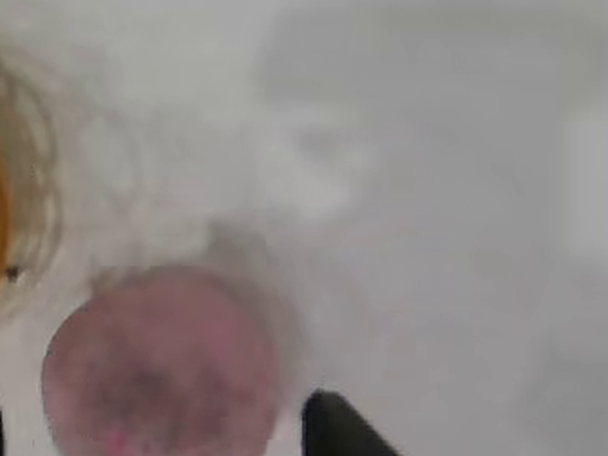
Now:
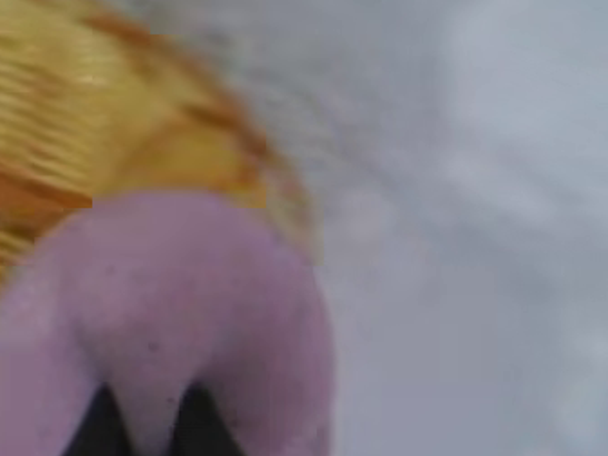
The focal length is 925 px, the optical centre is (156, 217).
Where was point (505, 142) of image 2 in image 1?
[184, 75]
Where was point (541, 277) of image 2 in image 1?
[232, 183]
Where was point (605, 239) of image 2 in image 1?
[274, 142]
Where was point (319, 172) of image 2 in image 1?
[50, 125]
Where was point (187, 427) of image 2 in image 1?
on the gripper
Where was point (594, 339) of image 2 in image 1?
[283, 229]
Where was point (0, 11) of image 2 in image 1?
out of view
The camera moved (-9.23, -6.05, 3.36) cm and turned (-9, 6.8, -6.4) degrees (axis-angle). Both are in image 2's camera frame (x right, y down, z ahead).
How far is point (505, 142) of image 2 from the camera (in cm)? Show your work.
Same point in image 1: (184, 75)
Lens distortion: small
Corrected for the turn = (184, 75) rotated by (9, -6.8, 6.4) degrees = (98, -81)
Disparity in x = 98 - 505 = -407 px
Pixels from centre = 98 - 156 = -58 px
Depth = (focal length * move right - pixels from centre * move ahead) / disparity = (925 * (-9.23) - (-58) * 3.36) / (-407) = (-8537.75 - (-194.88)) / (-407) = -8342.87 / (-407) = 20.5 cm
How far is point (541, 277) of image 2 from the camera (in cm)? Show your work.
Same point in image 1: (232, 183)
Lens distortion: small
Corrected for the turn = (232, 183) rotated by (9, -6.8, 6.4) degrees = (134, 39)
Disparity in x = 134 - 541 = -407 px
Pixels from centre = 134 - 156 = -22 px
Depth = (focal length * move right - pixels from centre * move ahead) / disparity = (925 * (-9.23) - (-22) * 3.36) / (-407) = (-8537.75 - (-73.92)) / (-407) = -8463.83 / (-407) = 20.8 cm
